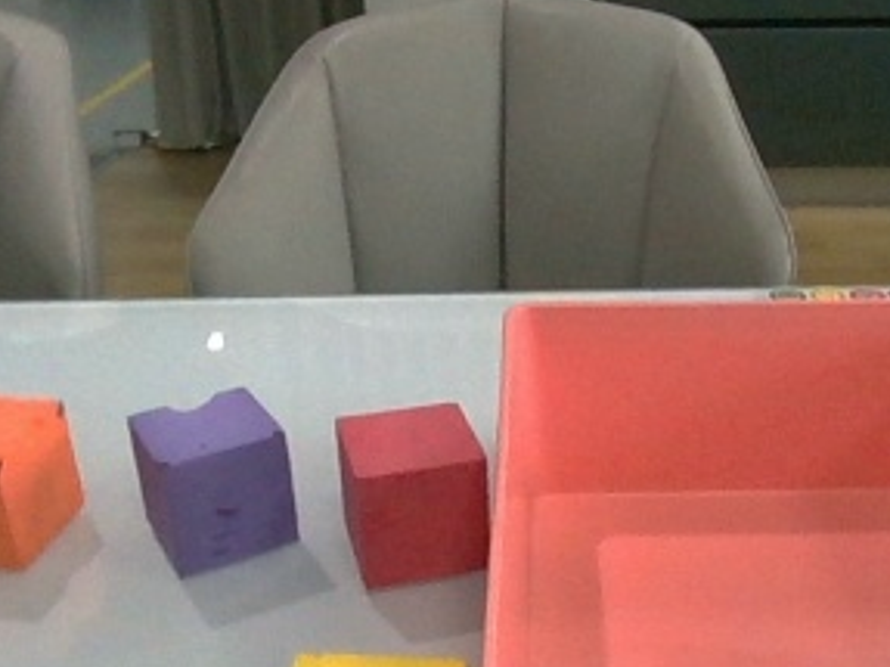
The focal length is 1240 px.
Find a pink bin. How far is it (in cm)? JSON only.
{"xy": [863, 612], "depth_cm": 54.4}
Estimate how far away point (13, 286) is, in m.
1.023
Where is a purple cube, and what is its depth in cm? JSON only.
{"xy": [215, 473], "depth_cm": 56.1}
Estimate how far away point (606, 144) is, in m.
1.036
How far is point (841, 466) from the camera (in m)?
0.622
